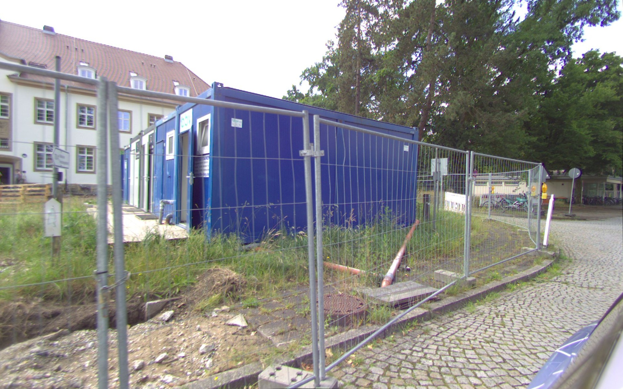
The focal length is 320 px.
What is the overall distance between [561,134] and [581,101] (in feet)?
22.4

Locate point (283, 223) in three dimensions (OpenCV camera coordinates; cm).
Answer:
(-47, 63, 643)

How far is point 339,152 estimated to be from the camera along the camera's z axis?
742cm

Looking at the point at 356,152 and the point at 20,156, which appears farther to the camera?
the point at 20,156

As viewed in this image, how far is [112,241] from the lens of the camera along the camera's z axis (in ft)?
16.8

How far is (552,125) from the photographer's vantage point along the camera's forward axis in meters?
32.0

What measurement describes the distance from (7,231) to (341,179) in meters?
6.55

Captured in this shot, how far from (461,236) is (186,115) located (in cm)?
690

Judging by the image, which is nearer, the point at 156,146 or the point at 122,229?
the point at 122,229

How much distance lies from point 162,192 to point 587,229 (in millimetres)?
15448

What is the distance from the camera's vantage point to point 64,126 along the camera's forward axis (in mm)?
29129

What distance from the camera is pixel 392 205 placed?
341 inches

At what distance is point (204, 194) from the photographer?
6.11m

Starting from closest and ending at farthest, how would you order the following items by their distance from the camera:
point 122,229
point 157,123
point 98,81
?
point 98,81 < point 122,229 < point 157,123

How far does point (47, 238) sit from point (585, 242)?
1293 cm

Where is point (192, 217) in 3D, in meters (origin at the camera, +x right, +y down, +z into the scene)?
(-2.14, 0.48, 5.97)

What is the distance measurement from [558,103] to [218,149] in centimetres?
3609

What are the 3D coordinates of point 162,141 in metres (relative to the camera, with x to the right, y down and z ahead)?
(-3.92, -1.28, 8.69)

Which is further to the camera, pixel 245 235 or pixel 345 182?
pixel 345 182

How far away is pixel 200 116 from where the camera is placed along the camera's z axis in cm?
619

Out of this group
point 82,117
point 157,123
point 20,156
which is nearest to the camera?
point 157,123

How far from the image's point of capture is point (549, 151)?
3142cm

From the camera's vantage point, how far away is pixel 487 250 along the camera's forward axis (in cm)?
745
